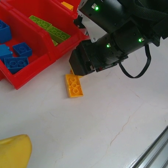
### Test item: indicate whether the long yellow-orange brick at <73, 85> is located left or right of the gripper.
Looks like left.

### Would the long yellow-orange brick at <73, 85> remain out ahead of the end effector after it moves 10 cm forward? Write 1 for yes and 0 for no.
1

